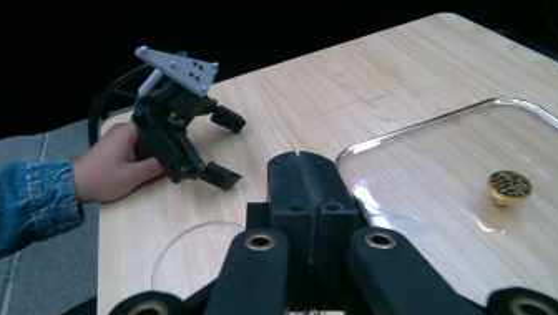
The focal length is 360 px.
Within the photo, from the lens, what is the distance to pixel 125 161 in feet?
1.265

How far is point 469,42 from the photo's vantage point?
541 millimetres

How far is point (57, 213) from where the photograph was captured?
1.211 feet

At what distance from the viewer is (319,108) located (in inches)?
18.78

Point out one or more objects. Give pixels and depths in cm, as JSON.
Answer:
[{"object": "small brass knob", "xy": [509, 184], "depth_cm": 31.6}]

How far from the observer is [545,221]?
1.044 feet

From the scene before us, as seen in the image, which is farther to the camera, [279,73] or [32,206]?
[279,73]

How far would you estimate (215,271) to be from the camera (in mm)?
325

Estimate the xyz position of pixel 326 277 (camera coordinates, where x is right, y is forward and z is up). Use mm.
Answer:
(11, 82, -27)

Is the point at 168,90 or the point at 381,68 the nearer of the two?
the point at 168,90

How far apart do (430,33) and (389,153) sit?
0.927 ft

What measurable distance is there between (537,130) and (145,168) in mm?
426

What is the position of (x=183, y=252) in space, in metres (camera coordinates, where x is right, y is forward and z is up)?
(-0.092, 0.343, -0.091)

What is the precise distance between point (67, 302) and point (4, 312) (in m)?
0.201

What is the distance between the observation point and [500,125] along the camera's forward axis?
0.409m

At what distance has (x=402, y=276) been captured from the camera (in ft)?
0.204

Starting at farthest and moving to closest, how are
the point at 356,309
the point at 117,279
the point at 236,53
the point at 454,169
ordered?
the point at 236,53, the point at 454,169, the point at 117,279, the point at 356,309

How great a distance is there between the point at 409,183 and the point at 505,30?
1522 mm
